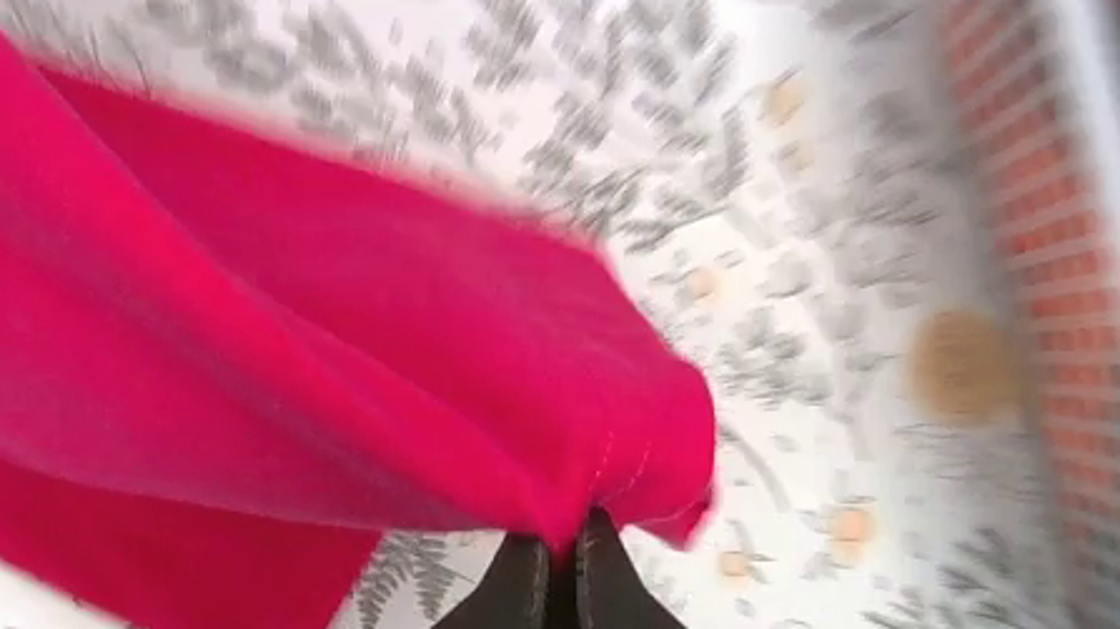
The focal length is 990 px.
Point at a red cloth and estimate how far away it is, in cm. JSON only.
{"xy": [164, 354], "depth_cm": 21.0}
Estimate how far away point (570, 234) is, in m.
0.304
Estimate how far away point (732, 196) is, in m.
0.316
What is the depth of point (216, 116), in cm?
28.3
